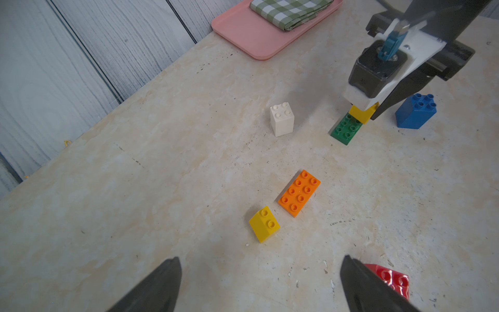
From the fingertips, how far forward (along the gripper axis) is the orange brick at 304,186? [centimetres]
About 15 centimetres.

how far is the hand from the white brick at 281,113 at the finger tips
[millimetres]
About 223 millimetres.

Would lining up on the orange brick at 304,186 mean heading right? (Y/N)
Y.

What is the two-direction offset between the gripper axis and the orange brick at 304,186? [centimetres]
Right 7 centimetres, down 6 centimetres.

